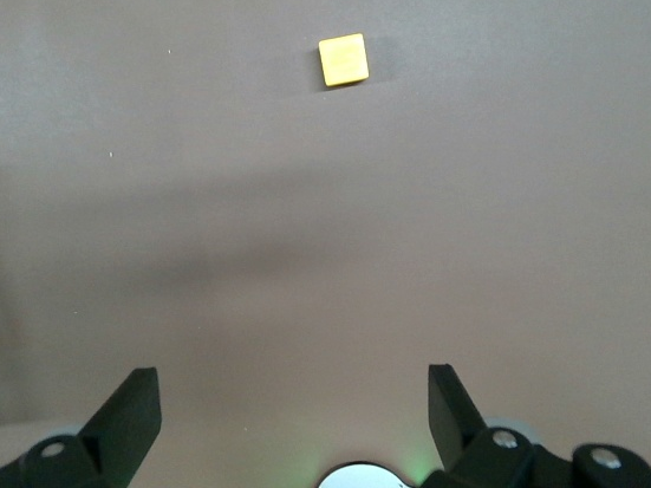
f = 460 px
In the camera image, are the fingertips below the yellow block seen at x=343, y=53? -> Yes.
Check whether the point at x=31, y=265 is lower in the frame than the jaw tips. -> No.
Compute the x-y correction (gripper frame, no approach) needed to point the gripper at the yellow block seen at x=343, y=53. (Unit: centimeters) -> 3.6 centimeters to the right and 19.0 centimeters up.
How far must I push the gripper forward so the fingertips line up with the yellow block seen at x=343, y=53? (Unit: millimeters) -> About 377 millimeters.
